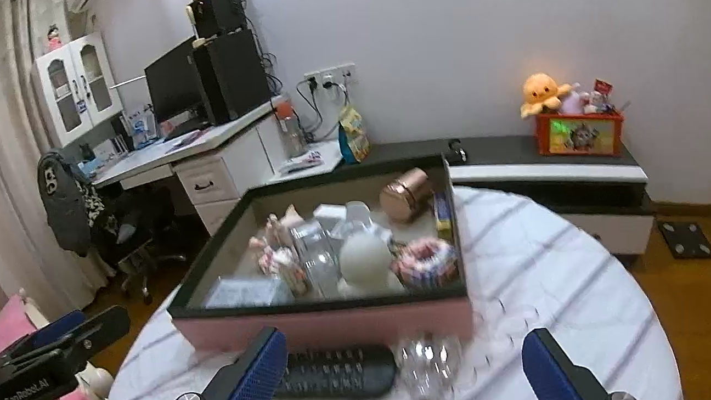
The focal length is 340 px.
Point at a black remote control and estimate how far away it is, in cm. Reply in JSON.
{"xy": [359, 373], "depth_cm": 23.7}
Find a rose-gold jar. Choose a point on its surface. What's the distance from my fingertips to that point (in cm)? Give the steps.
Where the fingertips would meet: at (405, 336), depth ≈ 12.9 cm
Rose-gold jar: at (401, 200), depth ≈ 37.7 cm
Ahead = object depth − fingertip depth = 37.7 − 12.9 = 24.8 cm
Right of the fingertips ≈ -0.2 cm
Down from the fingertips ≈ -8.4 cm
Distance = √(ahead² + right² + down²) = √(24.8² + (-0.2)² + (-8.4)²) = 26.2 cm
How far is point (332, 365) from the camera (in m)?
0.247
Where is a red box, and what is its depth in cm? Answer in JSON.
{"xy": [590, 135], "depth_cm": 103.6}
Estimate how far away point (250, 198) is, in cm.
44.5
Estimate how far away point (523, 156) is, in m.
1.154
